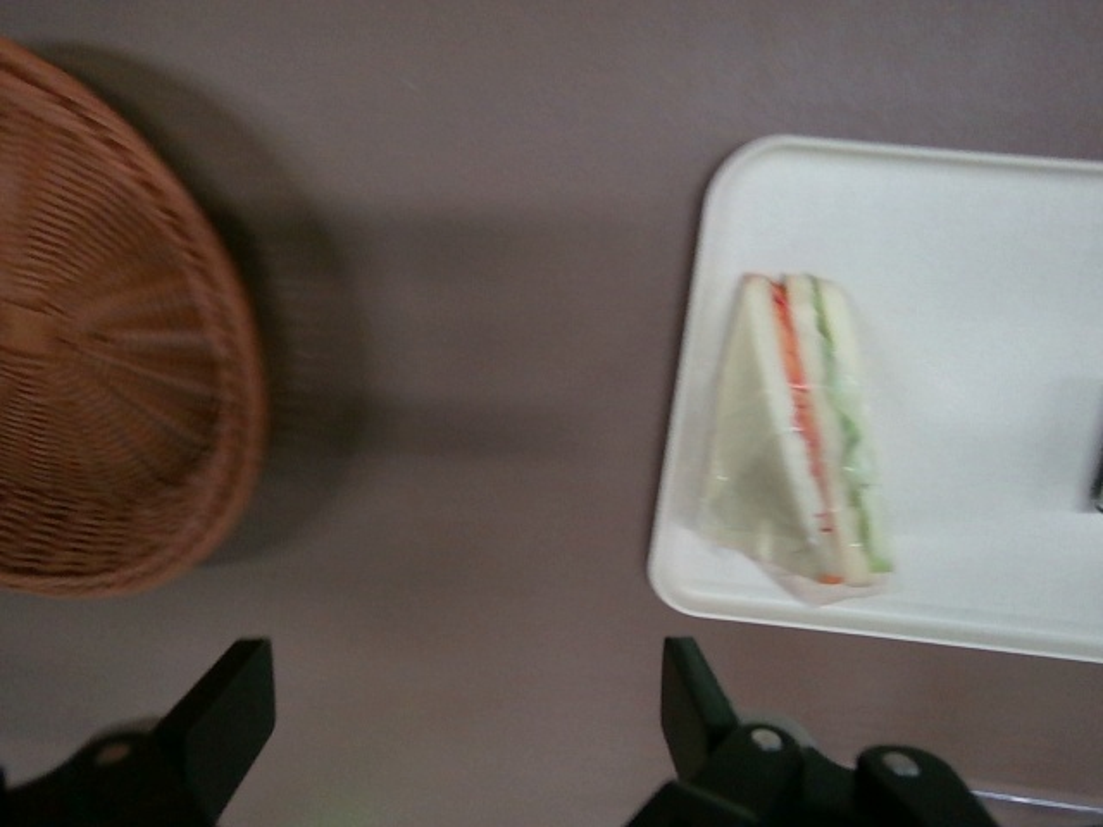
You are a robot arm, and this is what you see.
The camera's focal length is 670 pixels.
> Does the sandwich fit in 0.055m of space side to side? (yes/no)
No.
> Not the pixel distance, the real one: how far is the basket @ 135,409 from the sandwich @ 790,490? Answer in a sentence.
That's roughly 0.362m.
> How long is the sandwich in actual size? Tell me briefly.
Looks like 0.155m.
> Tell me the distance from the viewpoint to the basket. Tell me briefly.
Somewhere near 0.377m.
